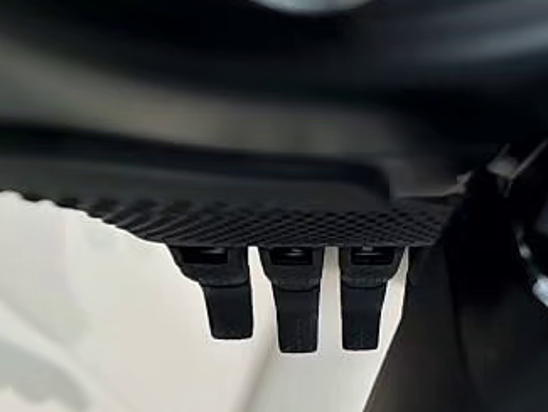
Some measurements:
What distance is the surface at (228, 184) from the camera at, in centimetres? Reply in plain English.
From the lens, the surface at (228, 184) is about 6.7 cm away.

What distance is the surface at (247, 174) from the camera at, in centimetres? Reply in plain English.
From the lens, the surface at (247, 174) is about 6.5 cm away.

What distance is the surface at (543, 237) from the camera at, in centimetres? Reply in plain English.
From the lens, the surface at (543, 237) is about 6.1 cm away.

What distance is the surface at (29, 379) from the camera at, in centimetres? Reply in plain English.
From the lens, the surface at (29, 379) is about 31.8 cm away.

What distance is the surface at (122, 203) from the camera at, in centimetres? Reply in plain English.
From the lens, the surface at (122, 203) is about 7.9 cm away.

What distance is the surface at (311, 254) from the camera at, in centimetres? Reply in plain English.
From the lens, the surface at (311, 254) is about 14.4 cm away.

